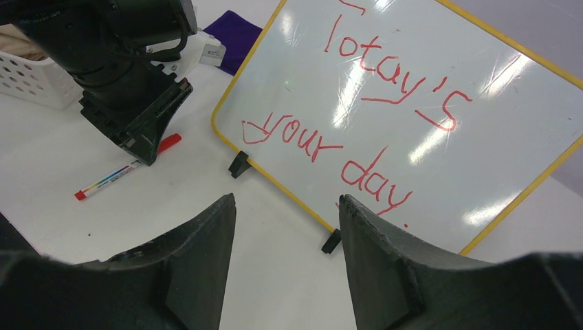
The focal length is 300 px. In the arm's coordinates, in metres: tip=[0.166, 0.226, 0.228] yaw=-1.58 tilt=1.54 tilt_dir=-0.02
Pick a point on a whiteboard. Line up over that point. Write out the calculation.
Whiteboard: at (387, 106)
Where the gripper would land: (236, 301)
Error right in the image ≈ 0.132 m
Error up in the image ≈ 0.179 m
Image right, in the arm's axes = (cos(yaw), sin(yaw)) = (cos(-1.58), sin(-1.58)) = (-0.009, -1.000)
Image up, in the arm's axes = (-sin(yaw), cos(yaw)) = (1.000, -0.009)
Move = error right × image right + error up × image up = 0.132 × (-0.009, -1.000) + 0.179 × (1.000, -0.009) = (0.178, -0.134) m
New position = tip + move = (0.166, 0.226) + (0.178, -0.134) = (0.344, 0.092) m
Distance to move = √(0.178² + (-0.134)²) = 0.223 m
Lined up before the move (within 0.02 m)? 0.223 ≥ 0.02, so no
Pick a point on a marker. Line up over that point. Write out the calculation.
Marker: at (174, 137)
Where the gripper would land: (236, 301)
Error right in the image ≈ -0.109 m
Error up in the image ≈ 0.201 m
Image right, in the arm's axes = (cos(yaw), sin(yaw)) = (cos(-1.58), sin(-1.58)) = (-0.009, -1.000)
Image up, in the arm's axes = (-sin(yaw), cos(yaw)) = (1.000, -0.009)
Move = error right × image right + error up × image up = -0.109 × (-0.009, -1.000) + 0.201 × (1.000, -0.009) = (0.202, 0.107) m
New position = tip + move = (0.166, 0.226) + (0.202, 0.107) = (0.368, 0.333) m
Distance to move = √(0.202² + 0.107²) = 0.229 m
Lined up before the move (within 0.02 m)? 0.229 ≥ 0.02, so no
